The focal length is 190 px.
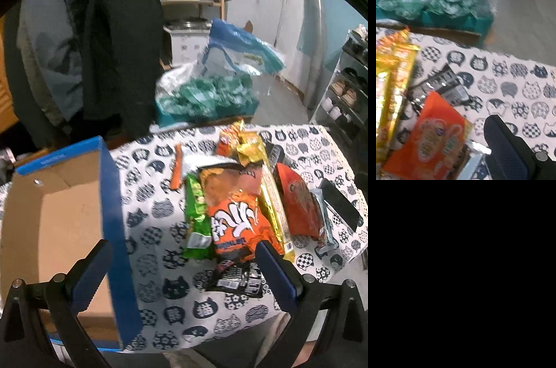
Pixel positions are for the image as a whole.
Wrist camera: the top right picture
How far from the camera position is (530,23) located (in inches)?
46.31

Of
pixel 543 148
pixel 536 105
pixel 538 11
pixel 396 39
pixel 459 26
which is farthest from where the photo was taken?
pixel 538 11

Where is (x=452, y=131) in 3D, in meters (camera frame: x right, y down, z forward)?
(-0.020, 0.067, 0.298)

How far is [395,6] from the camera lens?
0.413 m

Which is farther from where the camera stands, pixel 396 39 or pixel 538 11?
pixel 538 11

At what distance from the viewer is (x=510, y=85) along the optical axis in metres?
0.395

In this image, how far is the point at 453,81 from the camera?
33.8 cm

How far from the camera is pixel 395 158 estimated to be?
0.246m

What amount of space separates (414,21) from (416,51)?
22.3 cm

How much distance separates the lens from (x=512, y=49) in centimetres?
101.2

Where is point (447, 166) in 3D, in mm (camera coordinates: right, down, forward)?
(-23, 120, 275)

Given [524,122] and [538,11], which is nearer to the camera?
[524,122]

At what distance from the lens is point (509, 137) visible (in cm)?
9.4

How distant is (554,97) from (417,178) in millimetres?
316

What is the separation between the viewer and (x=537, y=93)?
38.9 centimetres

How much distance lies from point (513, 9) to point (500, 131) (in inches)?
51.44

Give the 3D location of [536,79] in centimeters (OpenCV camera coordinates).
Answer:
(16.0, -1.7, 39.4)

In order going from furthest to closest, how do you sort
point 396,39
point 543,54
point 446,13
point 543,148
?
point 543,54 → point 446,13 → point 543,148 → point 396,39

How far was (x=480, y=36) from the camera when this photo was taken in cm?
55.3

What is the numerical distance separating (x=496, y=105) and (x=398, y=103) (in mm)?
193

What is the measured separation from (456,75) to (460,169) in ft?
0.604

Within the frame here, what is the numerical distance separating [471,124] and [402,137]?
125 mm

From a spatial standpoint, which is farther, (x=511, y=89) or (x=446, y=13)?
(x=446, y=13)
